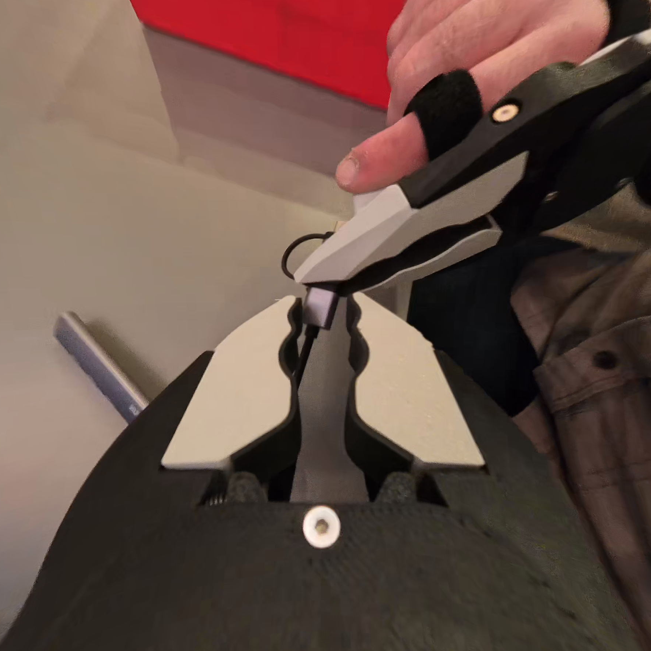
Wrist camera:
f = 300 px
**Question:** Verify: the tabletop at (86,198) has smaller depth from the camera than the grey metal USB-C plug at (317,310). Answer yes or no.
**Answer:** No.

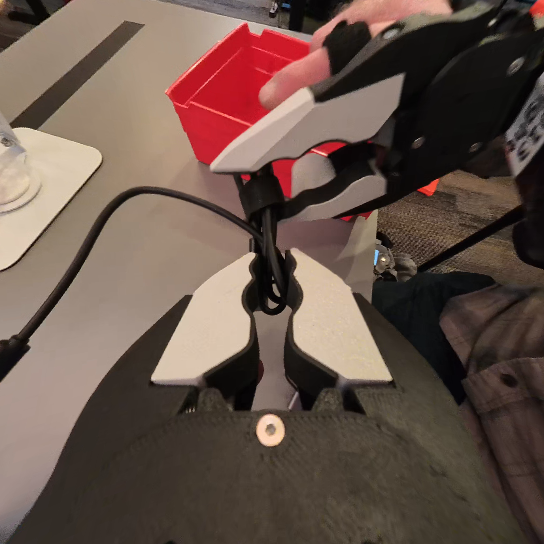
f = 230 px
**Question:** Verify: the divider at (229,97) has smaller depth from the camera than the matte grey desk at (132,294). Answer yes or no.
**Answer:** No.

